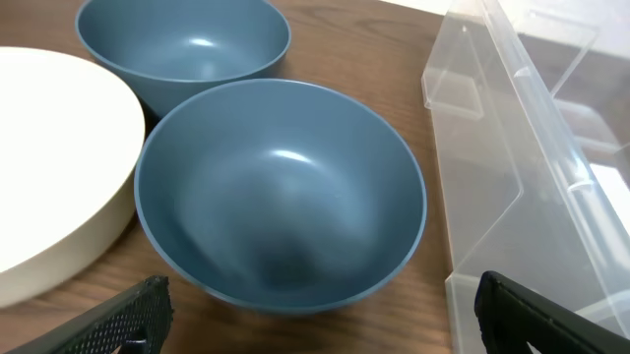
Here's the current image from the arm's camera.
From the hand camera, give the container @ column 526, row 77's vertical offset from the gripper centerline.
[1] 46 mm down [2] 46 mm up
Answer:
2
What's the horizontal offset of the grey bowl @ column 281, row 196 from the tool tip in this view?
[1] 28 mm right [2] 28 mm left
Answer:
2
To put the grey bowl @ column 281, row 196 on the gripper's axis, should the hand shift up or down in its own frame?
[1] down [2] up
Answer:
1
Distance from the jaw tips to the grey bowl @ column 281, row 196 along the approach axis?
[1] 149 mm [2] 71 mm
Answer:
1
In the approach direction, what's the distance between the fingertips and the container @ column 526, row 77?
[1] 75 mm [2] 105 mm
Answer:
2
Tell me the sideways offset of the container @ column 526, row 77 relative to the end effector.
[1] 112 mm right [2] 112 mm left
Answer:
1
